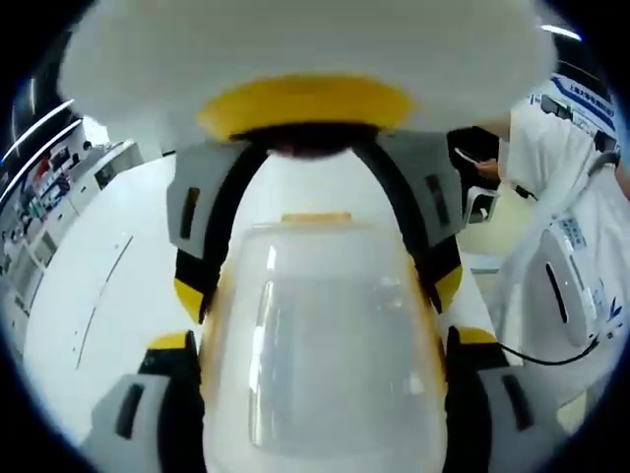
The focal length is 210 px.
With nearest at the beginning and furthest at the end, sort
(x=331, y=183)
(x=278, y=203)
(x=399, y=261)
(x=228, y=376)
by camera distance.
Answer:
(x=228, y=376) → (x=399, y=261) → (x=278, y=203) → (x=331, y=183)

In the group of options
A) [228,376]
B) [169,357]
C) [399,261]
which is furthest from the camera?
[399,261]

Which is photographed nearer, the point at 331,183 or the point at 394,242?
the point at 394,242

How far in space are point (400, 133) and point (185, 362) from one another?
0.13 m

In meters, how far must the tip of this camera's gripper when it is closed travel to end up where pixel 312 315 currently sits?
0.07

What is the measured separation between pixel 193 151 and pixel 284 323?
0.17 meters

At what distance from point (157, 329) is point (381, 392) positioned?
249 mm

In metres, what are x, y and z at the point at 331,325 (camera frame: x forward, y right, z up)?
(0.185, 0.010, -0.086)

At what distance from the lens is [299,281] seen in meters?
0.22

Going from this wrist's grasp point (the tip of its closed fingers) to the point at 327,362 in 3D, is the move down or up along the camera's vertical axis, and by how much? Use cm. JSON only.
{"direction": "down", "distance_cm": 6.1}

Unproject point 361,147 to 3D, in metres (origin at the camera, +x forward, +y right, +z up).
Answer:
(0.078, 0.017, 0.036)

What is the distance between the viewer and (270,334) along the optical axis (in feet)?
0.59

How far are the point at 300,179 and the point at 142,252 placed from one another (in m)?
0.32

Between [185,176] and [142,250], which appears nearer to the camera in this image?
[185,176]

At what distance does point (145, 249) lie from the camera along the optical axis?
0.855 ft

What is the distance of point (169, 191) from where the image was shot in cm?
7.3

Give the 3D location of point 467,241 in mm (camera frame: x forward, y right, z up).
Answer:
(1227, 1059, -47)

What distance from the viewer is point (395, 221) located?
28.7 cm

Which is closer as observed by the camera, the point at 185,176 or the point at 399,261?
the point at 185,176

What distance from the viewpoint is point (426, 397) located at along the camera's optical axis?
12.3 cm

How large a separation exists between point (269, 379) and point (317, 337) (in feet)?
0.20

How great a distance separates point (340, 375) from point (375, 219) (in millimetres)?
211

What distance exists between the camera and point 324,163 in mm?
426

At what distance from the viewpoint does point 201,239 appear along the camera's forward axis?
84mm

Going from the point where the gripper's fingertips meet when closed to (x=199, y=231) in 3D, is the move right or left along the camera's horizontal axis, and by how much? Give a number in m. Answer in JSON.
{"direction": "left", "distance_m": 0.052}

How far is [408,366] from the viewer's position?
0.15m

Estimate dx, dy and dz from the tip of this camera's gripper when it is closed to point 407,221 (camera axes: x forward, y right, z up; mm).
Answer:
(-30, 44, 57)
